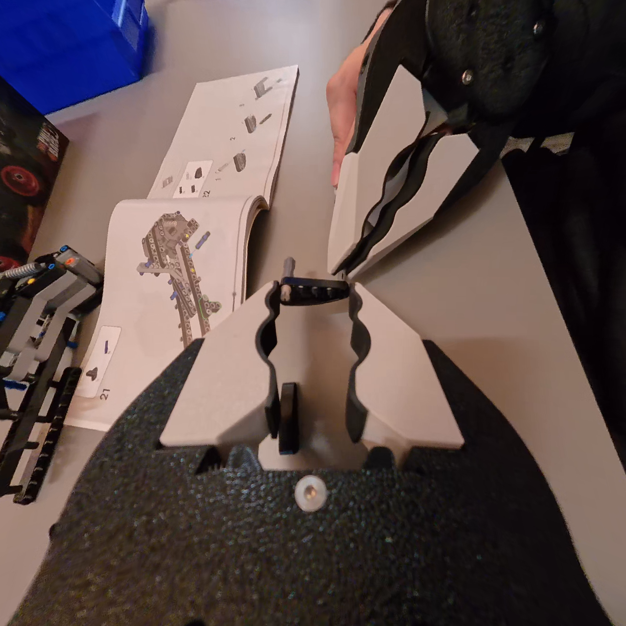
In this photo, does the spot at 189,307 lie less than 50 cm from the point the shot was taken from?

yes

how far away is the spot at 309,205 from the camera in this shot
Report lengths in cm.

22 cm

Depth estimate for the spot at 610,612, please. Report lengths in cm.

11 cm

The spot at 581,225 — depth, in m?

0.20 m

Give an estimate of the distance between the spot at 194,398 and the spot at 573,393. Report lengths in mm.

183 mm

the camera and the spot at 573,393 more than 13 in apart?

no

